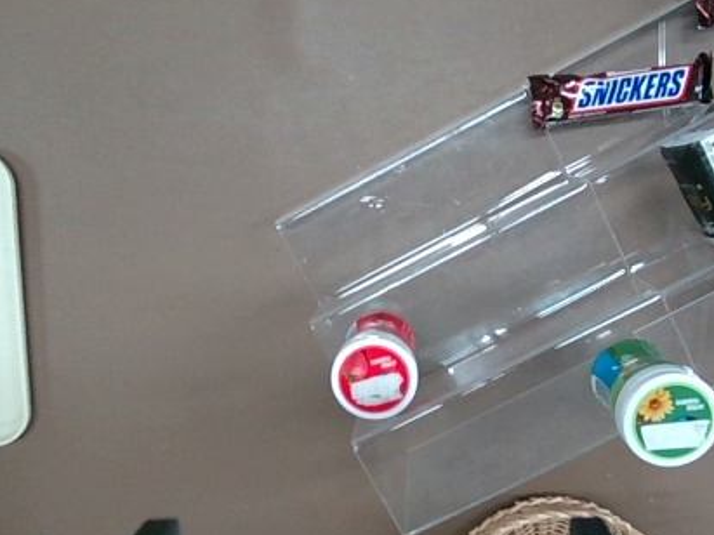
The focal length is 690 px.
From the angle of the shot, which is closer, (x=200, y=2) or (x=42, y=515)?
(x=200, y=2)

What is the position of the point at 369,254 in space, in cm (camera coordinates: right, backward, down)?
(1.1, -58.4, -1.1)

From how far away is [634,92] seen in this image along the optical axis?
1.630 ft

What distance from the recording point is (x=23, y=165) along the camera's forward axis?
23.66 inches

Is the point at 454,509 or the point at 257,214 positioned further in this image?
the point at 257,214

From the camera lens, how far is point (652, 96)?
0.496m

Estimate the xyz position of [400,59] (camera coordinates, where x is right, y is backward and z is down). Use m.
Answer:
(0.036, -0.561, -0.168)

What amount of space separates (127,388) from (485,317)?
0.315 metres

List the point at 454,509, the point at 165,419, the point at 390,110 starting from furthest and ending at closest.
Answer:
the point at 165,419 > the point at 390,110 > the point at 454,509

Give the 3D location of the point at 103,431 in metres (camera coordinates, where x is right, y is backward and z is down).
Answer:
(-0.220, -0.627, 0.144)

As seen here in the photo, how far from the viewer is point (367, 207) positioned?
0.576m

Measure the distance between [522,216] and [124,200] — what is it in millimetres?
330

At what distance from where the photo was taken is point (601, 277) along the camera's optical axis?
56.7cm

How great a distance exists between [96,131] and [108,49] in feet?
0.214

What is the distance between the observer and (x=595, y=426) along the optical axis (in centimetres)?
49.7

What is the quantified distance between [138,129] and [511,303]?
339 millimetres

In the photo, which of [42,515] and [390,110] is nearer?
[390,110]

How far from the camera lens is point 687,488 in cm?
58.6

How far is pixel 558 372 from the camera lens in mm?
530

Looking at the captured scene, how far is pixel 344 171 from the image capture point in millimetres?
575

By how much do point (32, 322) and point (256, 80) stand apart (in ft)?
0.921

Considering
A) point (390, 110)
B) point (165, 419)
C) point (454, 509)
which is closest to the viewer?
point (454, 509)
